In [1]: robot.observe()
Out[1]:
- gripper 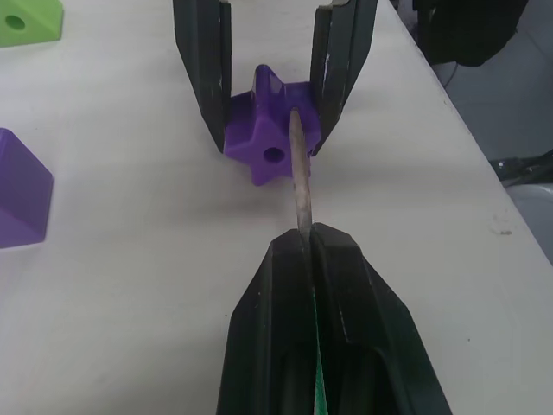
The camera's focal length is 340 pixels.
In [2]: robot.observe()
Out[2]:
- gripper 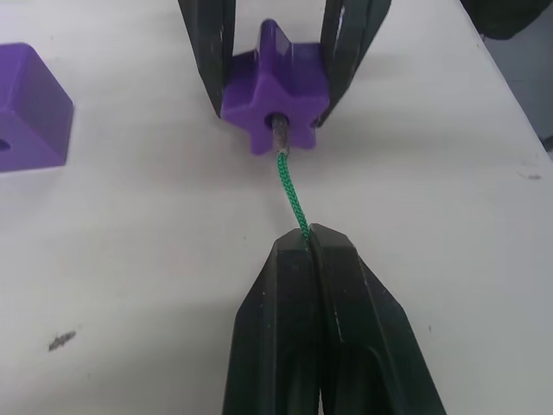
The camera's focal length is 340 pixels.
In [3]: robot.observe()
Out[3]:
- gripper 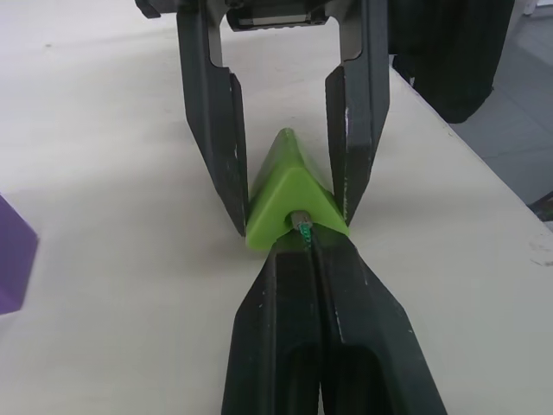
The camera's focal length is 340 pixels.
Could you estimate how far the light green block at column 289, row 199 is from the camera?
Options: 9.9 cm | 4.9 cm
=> 9.9 cm
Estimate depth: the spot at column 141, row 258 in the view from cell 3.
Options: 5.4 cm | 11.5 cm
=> 11.5 cm
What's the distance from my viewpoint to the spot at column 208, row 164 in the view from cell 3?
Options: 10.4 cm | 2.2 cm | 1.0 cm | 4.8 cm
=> 10.4 cm
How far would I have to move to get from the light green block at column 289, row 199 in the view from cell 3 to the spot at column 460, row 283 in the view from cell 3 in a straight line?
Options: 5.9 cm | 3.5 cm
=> 5.9 cm
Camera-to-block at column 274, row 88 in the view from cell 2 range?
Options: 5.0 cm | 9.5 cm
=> 9.5 cm
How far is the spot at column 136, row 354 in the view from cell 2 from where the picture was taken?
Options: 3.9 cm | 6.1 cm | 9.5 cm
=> 9.5 cm
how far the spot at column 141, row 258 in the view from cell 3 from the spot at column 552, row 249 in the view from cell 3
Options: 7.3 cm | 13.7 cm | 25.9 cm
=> 13.7 cm
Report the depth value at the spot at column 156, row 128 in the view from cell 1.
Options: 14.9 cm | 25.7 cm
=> 14.9 cm
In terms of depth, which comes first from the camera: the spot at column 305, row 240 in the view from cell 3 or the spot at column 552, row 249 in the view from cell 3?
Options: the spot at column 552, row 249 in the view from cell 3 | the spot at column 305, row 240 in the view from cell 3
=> the spot at column 305, row 240 in the view from cell 3
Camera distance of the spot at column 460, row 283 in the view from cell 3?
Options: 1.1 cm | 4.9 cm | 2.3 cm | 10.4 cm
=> 10.4 cm
